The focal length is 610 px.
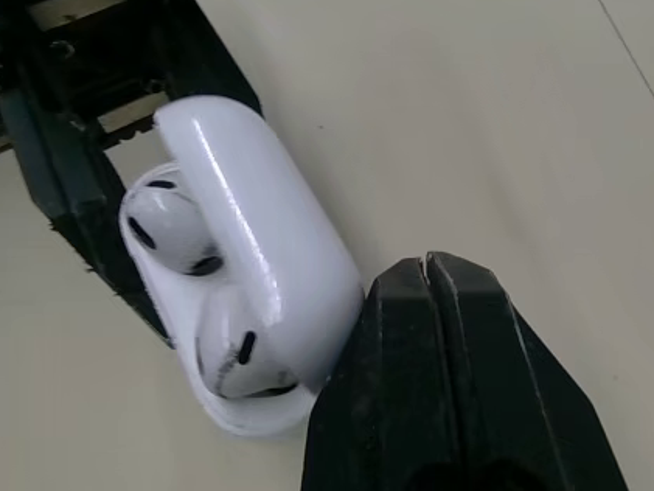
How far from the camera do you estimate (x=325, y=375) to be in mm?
81

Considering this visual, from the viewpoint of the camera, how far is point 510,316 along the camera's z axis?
7.1 cm

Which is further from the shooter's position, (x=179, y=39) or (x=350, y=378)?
(x=179, y=39)

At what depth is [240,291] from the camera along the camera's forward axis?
0.088m

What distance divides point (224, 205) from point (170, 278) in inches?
0.74

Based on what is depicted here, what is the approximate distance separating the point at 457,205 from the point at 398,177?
2.8 cm

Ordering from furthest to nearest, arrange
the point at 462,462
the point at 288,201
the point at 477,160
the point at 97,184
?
the point at 477,160
the point at 97,184
the point at 288,201
the point at 462,462

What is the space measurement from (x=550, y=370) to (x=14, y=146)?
0.375ft

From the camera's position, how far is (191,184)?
0.092 m

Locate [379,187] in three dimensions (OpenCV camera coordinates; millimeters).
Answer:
(23, -25, 255)

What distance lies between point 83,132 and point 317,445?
9.6 centimetres

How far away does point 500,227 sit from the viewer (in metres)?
0.246

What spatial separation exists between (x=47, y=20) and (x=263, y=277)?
89mm

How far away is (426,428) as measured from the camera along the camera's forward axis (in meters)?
0.061

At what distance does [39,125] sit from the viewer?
0.131 meters

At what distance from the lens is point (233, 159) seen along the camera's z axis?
90mm

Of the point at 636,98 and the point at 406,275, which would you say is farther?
the point at 636,98

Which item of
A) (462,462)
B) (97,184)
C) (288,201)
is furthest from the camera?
(97,184)

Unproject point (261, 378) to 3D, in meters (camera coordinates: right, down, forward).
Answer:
(-0.009, 0.018, 0.086)

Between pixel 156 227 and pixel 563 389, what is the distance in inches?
2.60

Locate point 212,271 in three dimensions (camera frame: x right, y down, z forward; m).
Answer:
(-0.018, 0.004, 0.096)

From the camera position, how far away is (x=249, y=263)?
0.269ft

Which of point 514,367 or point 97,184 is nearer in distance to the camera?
point 514,367
